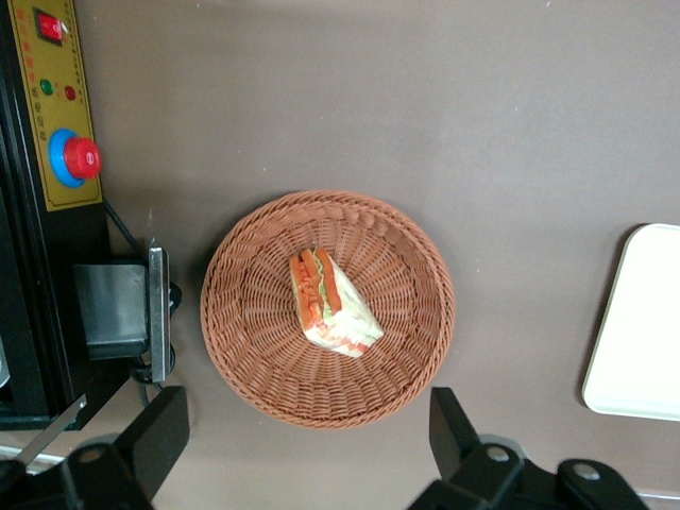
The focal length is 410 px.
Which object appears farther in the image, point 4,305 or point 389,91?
point 389,91

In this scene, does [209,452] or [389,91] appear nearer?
[389,91]

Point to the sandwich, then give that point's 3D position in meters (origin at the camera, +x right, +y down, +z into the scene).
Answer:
[330,303], at (-0.012, 0.042, 0.406)

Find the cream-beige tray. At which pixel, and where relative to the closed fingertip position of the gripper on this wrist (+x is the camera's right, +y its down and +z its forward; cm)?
(638, 330), offset (40.2, 4.1, 37.7)

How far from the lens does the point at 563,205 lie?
503 mm

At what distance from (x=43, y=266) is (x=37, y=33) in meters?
0.213

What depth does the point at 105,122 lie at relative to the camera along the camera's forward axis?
0.470 meters

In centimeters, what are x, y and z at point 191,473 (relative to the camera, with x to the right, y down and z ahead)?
(-21.6, 30.4, 58.5)

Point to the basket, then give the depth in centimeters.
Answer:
[245,320], 51.9 centimeters

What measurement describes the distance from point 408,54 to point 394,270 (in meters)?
0.247

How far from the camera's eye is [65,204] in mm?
411

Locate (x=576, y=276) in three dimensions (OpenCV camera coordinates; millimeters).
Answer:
(299, 21, 526)

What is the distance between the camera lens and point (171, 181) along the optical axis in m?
0.488

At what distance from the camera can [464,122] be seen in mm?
477

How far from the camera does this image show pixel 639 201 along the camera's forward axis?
0.503 meters

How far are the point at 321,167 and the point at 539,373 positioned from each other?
400 millimetres

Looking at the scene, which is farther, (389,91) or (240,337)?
(240,337)

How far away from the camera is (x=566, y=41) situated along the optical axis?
459 mm

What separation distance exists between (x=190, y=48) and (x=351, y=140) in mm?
204

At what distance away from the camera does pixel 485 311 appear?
53.5 centimetres
